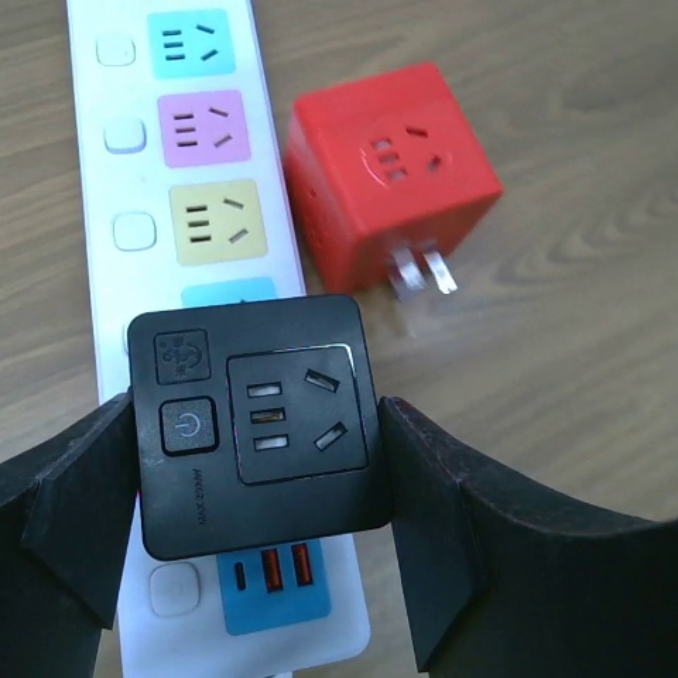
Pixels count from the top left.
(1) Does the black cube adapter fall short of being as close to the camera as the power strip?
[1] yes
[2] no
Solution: 2
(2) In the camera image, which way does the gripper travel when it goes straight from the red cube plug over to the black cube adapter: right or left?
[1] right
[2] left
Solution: 2
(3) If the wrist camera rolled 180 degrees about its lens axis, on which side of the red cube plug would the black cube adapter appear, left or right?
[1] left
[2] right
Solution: 2
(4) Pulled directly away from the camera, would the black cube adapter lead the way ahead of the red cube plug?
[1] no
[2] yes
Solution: 1
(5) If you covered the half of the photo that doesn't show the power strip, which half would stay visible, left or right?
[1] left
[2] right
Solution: 1
